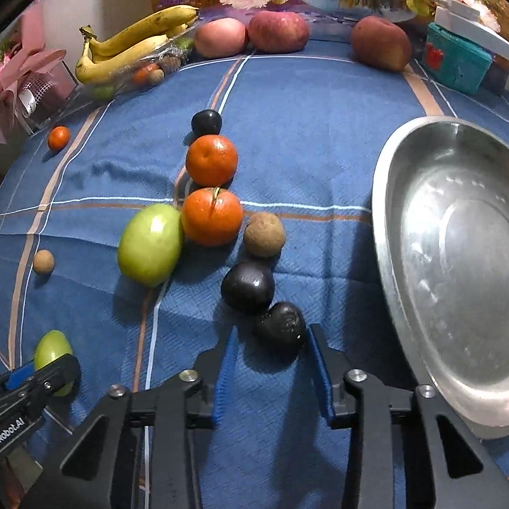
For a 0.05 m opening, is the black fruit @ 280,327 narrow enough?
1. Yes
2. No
1.
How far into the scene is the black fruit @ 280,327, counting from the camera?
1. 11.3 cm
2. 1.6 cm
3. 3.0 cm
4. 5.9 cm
1.
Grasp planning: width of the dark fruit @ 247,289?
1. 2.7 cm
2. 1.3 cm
1.
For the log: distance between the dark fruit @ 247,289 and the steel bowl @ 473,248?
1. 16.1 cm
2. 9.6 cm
1.
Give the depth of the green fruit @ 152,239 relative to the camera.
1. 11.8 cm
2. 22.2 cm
1.
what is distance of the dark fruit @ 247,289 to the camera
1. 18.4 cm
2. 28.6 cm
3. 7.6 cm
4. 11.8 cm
4.
